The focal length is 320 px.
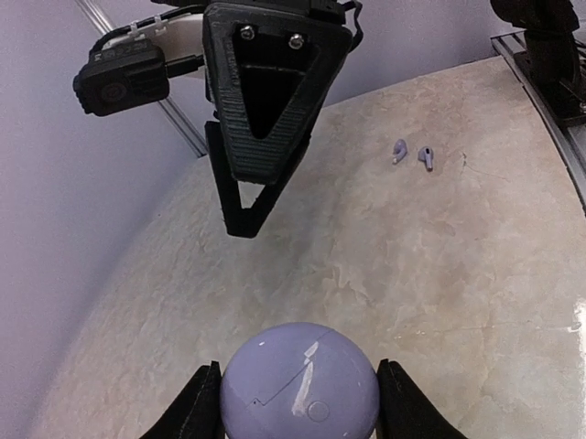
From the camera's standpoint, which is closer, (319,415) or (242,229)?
(319,415)

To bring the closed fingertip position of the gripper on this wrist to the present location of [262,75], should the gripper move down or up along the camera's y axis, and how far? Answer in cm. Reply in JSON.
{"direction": "up", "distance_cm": 11.5}

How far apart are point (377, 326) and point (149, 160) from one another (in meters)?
0.68

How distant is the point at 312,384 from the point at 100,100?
6.84 inches

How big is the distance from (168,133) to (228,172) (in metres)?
0.69

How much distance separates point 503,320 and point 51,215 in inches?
27.33

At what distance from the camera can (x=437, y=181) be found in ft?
0.95

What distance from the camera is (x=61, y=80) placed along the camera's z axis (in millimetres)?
533

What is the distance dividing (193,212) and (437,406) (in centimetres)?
48.8

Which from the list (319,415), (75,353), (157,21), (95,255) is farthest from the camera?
(95,255)

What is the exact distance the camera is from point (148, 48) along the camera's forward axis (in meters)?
0.15

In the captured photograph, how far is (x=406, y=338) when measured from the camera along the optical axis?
0.666 ft

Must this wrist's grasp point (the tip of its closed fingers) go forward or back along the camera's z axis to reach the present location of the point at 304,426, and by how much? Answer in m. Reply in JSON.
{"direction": "back", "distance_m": 0.017}

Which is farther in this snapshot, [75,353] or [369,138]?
[75,353]

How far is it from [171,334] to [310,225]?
0.20 meters

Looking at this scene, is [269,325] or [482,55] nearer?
[269,325]

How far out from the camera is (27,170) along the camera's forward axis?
471 mm

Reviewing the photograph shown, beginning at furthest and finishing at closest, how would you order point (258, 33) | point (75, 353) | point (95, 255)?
1. point (95, 255)
2. point (75, 353)
3. point (258, 33)

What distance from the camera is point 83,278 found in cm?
54.5

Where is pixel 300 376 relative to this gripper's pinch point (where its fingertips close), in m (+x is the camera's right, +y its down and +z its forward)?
(0.001, -0.006, -0.009)

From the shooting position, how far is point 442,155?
12.20 inches

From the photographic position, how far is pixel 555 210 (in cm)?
19.4

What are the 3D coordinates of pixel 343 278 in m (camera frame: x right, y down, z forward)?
(0.043, 0.050, 0.272)

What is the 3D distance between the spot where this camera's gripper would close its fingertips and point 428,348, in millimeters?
133

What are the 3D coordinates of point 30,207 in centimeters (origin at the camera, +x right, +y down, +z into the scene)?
(-49.9, -2.5, 47.1)

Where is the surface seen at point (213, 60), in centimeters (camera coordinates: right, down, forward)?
(-3.2, -6.4, 11.6)

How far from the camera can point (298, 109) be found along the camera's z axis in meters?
0.12
